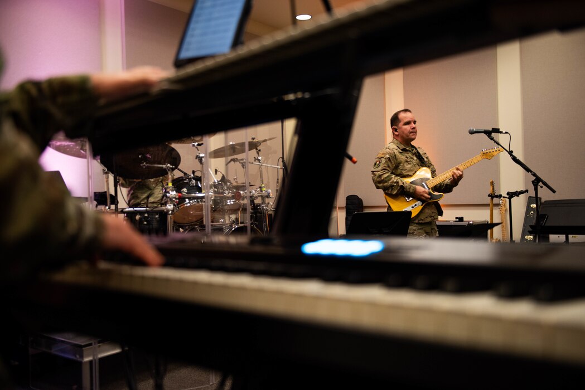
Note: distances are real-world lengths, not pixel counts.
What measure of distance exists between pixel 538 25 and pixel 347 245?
52cm

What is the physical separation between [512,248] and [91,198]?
2695 millimetres

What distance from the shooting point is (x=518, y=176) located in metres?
6.88

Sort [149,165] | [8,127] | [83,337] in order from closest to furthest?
[8,127] → [83,337] → [149,165]

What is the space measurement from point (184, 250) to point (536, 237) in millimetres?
5178

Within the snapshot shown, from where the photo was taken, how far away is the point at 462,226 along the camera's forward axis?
16.8ft

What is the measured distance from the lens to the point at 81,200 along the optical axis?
151 inches

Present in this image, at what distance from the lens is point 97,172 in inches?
209

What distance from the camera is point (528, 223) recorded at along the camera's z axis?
5.97 metres

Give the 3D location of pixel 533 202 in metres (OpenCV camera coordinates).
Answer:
(2.95, 0.09, 6.07)

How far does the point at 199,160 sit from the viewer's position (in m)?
4.58

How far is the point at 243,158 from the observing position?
17.0 ft

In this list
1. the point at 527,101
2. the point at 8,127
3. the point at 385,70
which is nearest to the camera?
the point at 8,127

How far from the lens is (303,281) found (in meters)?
0.79

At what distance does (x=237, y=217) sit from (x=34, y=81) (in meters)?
3.45

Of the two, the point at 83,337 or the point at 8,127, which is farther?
the point at 83,337

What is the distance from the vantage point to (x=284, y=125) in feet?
20.1

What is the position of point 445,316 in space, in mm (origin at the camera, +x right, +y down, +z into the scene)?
(175, 140, 570)

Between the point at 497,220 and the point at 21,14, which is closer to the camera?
the point at 21,14

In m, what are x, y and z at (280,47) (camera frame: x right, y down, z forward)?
(-0.02, -0.27, 0.90)

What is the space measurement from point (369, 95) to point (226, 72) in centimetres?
777

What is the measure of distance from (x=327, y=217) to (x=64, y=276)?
0.80 meters

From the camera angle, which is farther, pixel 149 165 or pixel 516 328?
pixel 149 165
